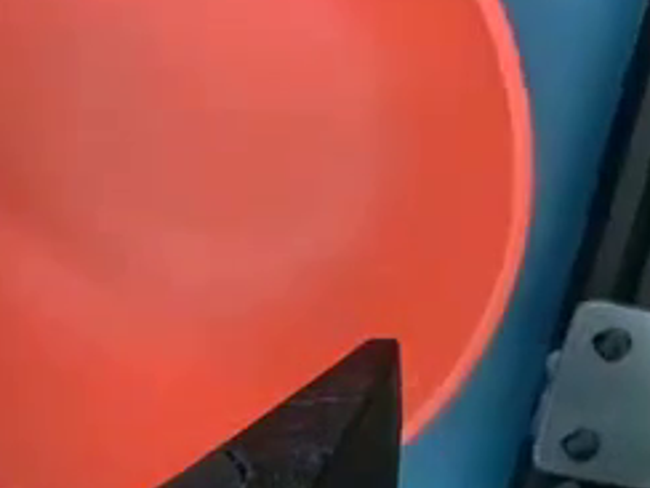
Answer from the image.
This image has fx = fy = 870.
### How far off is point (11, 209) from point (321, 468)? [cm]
16.6

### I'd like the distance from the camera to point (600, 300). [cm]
21.5

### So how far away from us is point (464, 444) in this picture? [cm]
25.1

